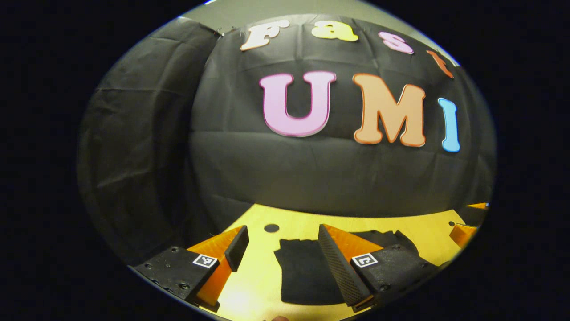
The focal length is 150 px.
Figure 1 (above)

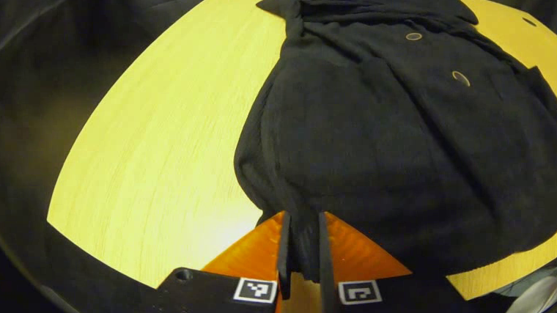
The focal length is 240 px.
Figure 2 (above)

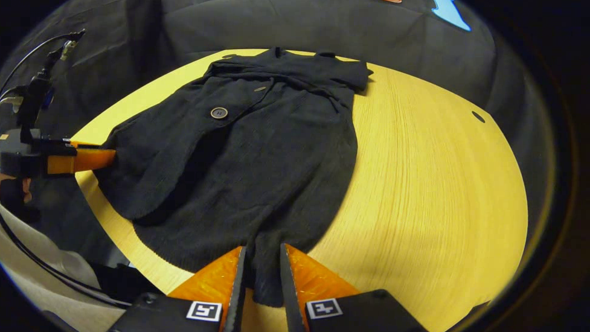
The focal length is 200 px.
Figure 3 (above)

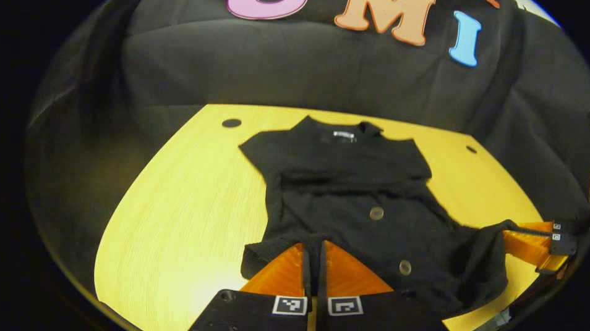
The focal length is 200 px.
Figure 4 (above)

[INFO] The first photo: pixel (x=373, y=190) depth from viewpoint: 18.4 in.
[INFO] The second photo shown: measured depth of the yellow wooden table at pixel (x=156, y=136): 8.4 in.
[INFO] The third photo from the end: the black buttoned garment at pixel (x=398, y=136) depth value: 6.1 in.
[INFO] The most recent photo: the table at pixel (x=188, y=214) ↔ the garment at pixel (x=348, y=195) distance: 9.8 in.
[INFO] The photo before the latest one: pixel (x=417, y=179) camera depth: 8.6 in.
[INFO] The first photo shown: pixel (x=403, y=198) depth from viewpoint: 17.0 in.
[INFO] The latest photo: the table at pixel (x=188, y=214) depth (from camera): 9.8 in.
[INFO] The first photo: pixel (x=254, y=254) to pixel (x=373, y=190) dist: 19.4 in.
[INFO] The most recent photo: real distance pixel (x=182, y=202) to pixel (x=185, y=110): 19.7 in.
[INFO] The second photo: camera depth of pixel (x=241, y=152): 6.9 in.
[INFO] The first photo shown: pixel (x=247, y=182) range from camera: 23.5 in.
